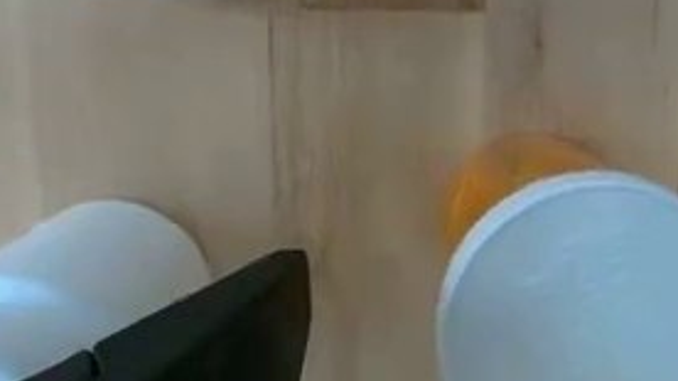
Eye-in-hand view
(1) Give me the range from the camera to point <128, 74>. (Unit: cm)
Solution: 17
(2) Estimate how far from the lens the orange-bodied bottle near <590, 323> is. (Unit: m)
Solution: 0.11
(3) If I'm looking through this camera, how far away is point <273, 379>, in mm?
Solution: 97
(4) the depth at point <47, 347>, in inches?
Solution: 5
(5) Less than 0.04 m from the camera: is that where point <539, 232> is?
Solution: No
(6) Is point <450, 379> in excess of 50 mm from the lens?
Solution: Yes
